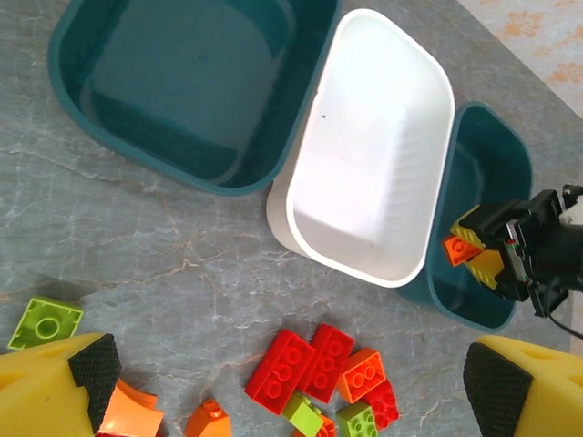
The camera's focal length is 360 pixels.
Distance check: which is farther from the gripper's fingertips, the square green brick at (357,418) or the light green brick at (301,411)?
the square green brick
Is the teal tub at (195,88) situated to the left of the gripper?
yes
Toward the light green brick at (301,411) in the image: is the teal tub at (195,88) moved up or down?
down
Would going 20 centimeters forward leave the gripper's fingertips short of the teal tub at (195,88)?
yes
